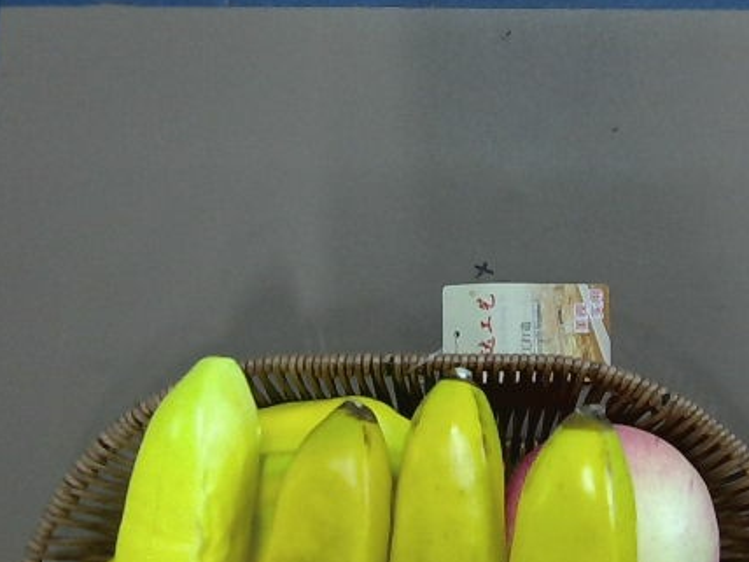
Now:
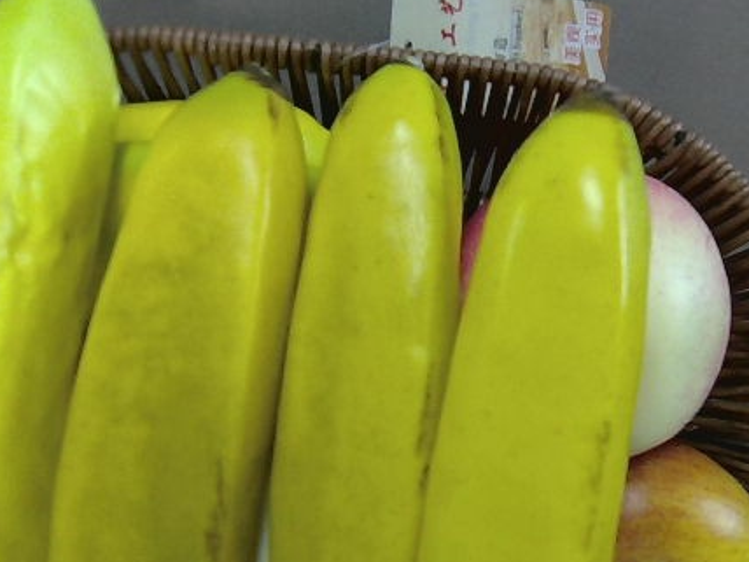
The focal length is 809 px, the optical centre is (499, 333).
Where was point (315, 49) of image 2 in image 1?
[390, 362]
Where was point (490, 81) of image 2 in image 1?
[518, 370]
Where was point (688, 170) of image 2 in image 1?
[675, 421]
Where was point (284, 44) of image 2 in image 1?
[367, 360]
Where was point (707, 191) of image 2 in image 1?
[691, 436]
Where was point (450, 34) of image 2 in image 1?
[487, 324]
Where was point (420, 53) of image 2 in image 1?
[465, 357]
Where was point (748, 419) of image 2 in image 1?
out of view
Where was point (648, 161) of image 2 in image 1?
[644, 415]
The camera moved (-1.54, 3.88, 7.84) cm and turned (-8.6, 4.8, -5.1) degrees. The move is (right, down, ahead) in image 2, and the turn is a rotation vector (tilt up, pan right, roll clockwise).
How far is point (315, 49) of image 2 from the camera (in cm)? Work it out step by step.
Same point in image 1: (390, 362)
Lens distortion: small
Without the rotation = (390, 362) rotated by (8.6, -4.8, 5.1) degrees = (322, 227)
Shift in y = 227 − 49 = 178 px
Pixels from centre = 227 − 333 = -106 px
Depth = (focal length × move down − pixels from centre × move ahead) / shift = (809 × 3.88 − (-106) × 7.84) / 178 = (3138.92 − (-831.04)) / 178 = 3969.96 / 178 = 22.3 cm
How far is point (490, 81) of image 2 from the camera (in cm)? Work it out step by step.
Same point in image 1: (518, 370)
Lens distortion: small
Without the rotation = (518, 370) rotated by (8.6, -4.8, 5.1) degrees = (452, 247)
Shift in y = 247 − 81 = 166 px
Pixels from centre = 247 − 333 = -86 px
Depth = (focal length × move down − pixels from centre × move ahead) / shift = (809 × 3.88 − (-86) × 7.84) / 166 = (3138.92 − (-674.24)) / 166 = 3813.16 / 166 = 23.0 cm
